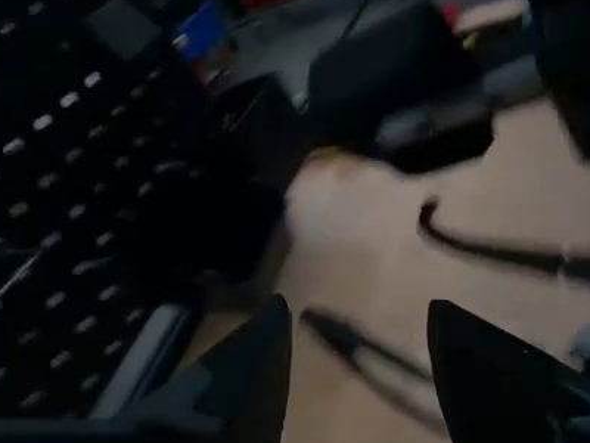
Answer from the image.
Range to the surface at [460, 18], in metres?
0.698
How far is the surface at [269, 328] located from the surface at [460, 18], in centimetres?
73.2
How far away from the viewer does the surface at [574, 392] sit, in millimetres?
62
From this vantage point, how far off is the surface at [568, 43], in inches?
3.8
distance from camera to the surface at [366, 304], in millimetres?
386
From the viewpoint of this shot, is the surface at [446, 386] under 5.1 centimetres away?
no
